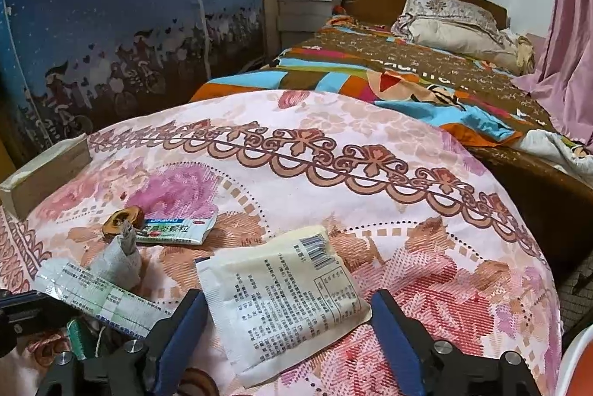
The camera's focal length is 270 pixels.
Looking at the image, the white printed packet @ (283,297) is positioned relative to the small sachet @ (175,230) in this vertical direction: down.
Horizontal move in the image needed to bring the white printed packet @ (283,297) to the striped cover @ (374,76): right.
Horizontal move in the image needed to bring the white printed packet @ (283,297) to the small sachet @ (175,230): left.
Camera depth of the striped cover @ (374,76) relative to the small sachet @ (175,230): farther.
